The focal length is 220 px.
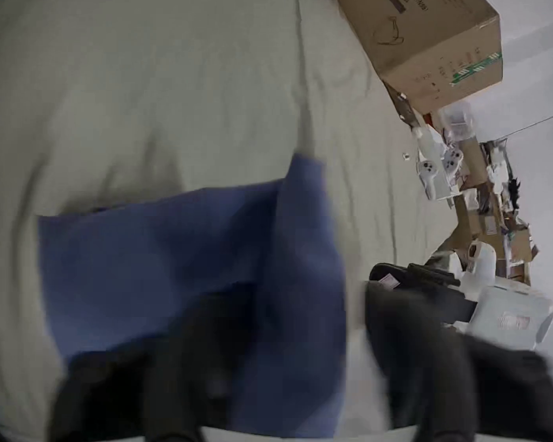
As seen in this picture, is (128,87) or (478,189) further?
(478,189)

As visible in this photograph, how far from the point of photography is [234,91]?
23.3 cm

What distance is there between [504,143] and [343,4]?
224.0 centimetres

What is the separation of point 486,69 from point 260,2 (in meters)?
0.90

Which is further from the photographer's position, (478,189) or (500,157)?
(500,157)

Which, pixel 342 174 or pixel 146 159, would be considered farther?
pixel 342 174

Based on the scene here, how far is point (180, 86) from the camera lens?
194 millimetres

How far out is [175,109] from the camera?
18.9 centimetres

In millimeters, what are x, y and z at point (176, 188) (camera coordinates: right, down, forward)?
(-87, -26, 182)

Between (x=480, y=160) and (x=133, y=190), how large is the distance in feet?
6.09

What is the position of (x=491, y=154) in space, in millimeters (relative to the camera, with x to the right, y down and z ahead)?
(2186, -614, 1496)

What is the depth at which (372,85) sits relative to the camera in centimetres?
51.3

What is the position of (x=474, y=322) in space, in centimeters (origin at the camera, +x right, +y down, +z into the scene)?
(19.0, 11.2, 15.0)

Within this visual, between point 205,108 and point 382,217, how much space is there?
331 millimetres

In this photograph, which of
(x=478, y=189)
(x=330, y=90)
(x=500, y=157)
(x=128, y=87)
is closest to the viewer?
(x=128, y=87)

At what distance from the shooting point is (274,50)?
29.0 centimetres

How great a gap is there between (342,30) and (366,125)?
16.22 inches

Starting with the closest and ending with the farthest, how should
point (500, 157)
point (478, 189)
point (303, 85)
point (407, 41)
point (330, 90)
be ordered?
point (303, 85) → point (330, 90) → point (407, 41) → point (478, 189) → point (500, 157)

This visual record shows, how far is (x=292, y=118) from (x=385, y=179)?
24.4cm

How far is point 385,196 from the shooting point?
0.40 metres

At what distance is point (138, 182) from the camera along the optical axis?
0.16 meters

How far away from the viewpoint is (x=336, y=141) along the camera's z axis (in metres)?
0.33

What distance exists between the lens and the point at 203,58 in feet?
0.70
